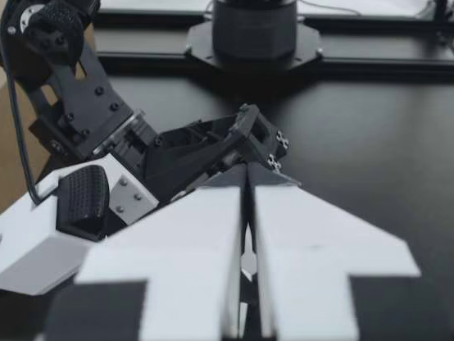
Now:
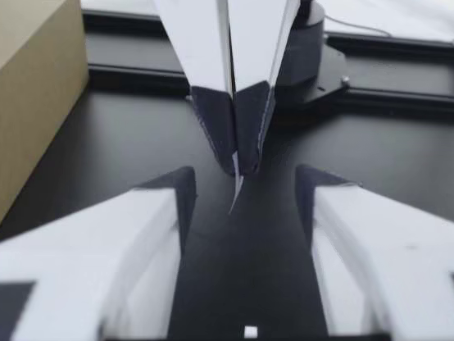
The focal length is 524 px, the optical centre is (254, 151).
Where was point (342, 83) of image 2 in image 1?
[316, 53]
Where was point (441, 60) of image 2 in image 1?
[405, 31]
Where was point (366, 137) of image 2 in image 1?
[340, 97]
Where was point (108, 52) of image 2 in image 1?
[112, 44]
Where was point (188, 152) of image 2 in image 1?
[189, 117]
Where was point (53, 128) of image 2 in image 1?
hidden
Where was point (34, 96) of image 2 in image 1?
hidden
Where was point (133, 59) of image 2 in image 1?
[134, 48]
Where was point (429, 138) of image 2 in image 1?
[394, 95]
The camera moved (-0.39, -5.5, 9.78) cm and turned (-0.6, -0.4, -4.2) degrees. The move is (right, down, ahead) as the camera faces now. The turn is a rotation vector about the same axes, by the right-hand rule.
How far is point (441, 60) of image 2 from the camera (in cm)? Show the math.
Match in image 1: (405, 31)
Lens distortion: small
Without the rotation = (405, 31) rotated by (0.6, 0.4, 4.2) degrees = (418, 37)
Parallax in x = 418 - 441 = -23 px
Pixels from centre = 418 - 254 = 164 px
Depth = (focal length * move right - pixels from centre * move ahead) / parallax = (524 * (-0.39) - 164 * 9.78) / (-23) = (-204.36 - 1603.92) / (-23) = -1808.28 / (-23) = 78.6 cm
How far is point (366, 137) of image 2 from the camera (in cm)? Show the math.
Match in image 1: (340, 97)
Lens distortion: small
Without the rotation = (340, 97) rotated by (0.6, 0.4, 4.2) degrees = (348, 98)
Parallax in y = 98 - 137 = -39 px
Pixels from centre = 98 - 151 = -53 px
Depth = (focal length * move down - pixels from centre * move ahead) / parallax = (524 * (-5.5) - (-53) * 9.78) / (-39) = (-2882 - (-518.34)) / (-39) = -2363.66 / (-39) = 60.6 cm
